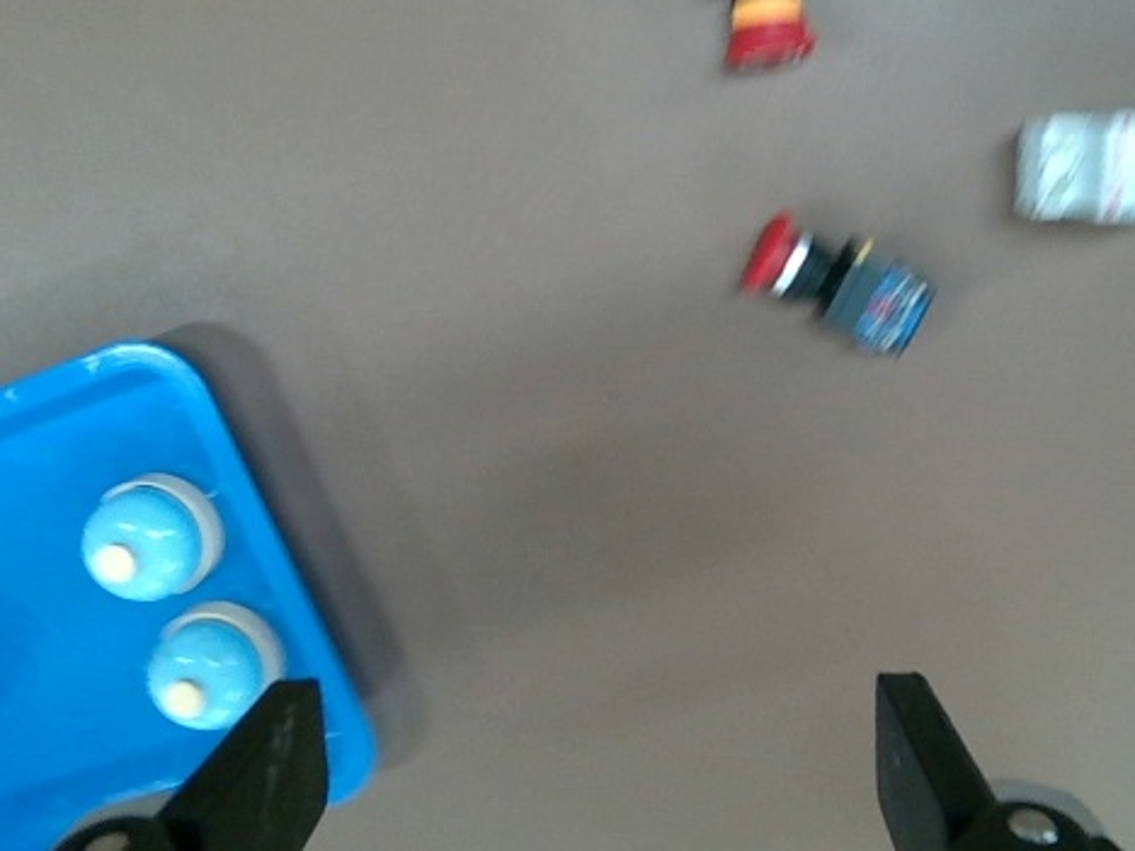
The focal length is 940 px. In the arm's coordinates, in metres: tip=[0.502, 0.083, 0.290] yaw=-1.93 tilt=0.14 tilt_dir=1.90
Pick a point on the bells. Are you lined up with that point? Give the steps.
Bells: pixel (146, 539)
Going straight down, the gripper lands at: (701, 349)
Offset right in the picture ≈ -0.269 m
Offset up in the picture ≈ -0.090 m
Picture right, in the arm's axes = (cos(yaw), sin(yaw)) = (cos(-1.93), sin(-1.93)) = (-0.352, -0.936)
Picture up, in the arm's axes = (-sin(yaw), cos(yaw)) = (0.936, -0.352)
Move = offset right · picture right + offset up · picture up = -0.269 · (-0.352, -0.936) + (-0.090) · (0.936, -0.352) = (0.010, 0.283) m
Goal = tip + move = (0.502, 0.083) + (0.010, 0.283) = (0.512, 0.366) m
Distance to move = √(0.010² + 0.283²) = 0.283 m
Lined up (within 0.02 m)? 0.283 ≥ 0.02, so no
